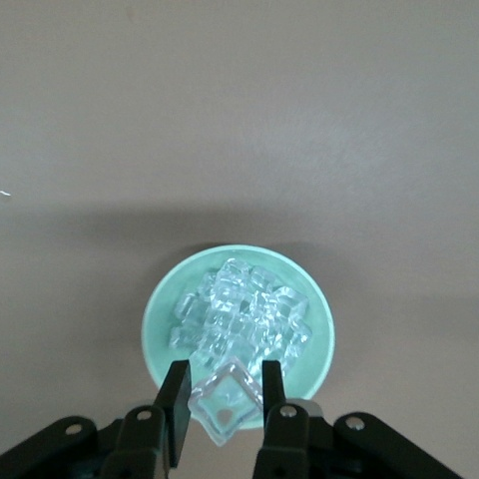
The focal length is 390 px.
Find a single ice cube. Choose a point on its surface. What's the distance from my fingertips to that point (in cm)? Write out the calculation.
Where the fingertips would meet: at (225, 381), depth ≈ 16.4 cm
Single ice cube: at (225, 401), depth ≈ 18.6 cm
Ahead = object depth − fingertip depth = 18.6 − 16.4 = 2.2 cm
Right of the fingertips ≈ -0.2 cm
Down from the fingertips ≈ 1.8 cm
Total distance = √(ahead² + right² + down²) = √(2.2² + (-0.2)² + 1.8²) = 2.8 cm
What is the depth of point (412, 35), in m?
0.29
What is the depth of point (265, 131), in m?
0.30
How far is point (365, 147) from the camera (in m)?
0.30
